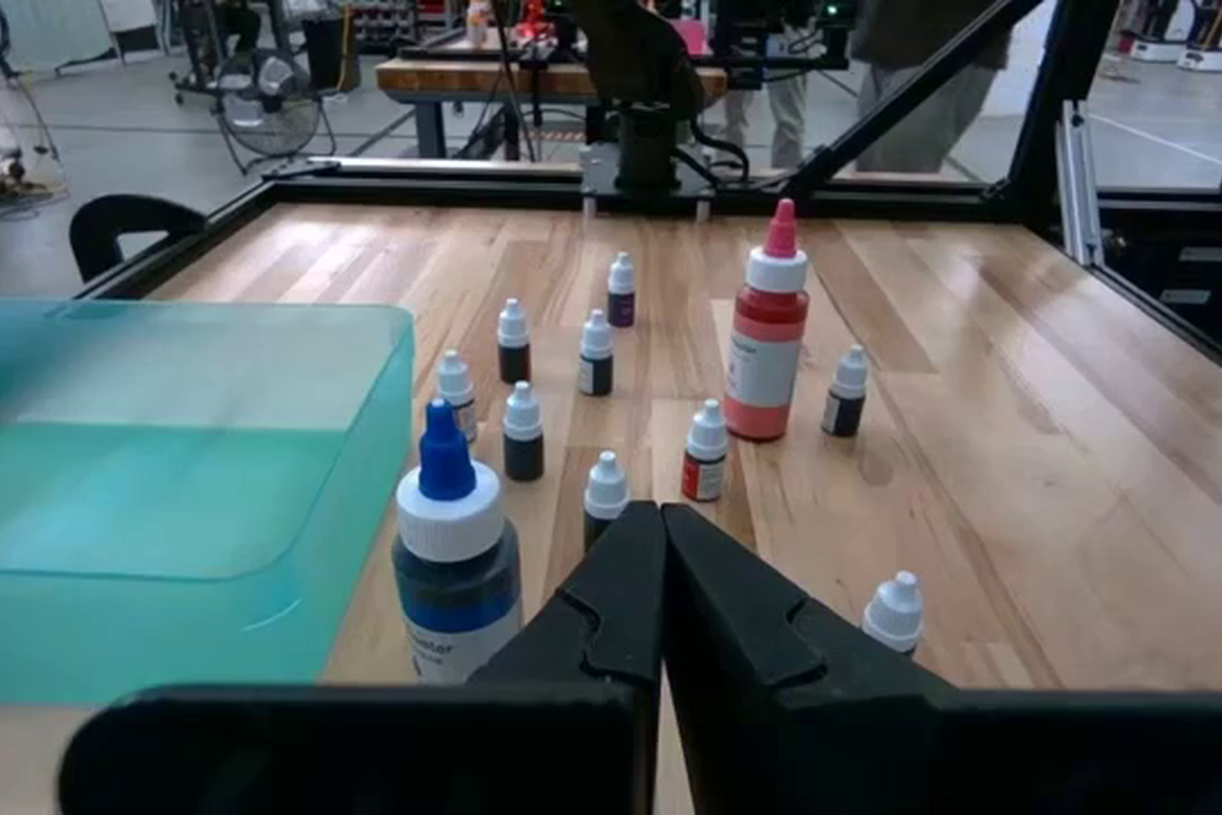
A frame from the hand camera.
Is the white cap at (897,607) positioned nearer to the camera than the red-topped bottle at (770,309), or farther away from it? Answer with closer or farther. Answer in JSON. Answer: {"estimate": "closer"}
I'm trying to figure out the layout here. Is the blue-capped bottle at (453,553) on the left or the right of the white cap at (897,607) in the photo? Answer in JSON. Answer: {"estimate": "left"}
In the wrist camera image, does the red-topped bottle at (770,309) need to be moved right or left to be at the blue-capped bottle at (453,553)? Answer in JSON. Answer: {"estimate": "left"}
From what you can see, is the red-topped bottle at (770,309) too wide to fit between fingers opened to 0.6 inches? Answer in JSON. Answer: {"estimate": true}
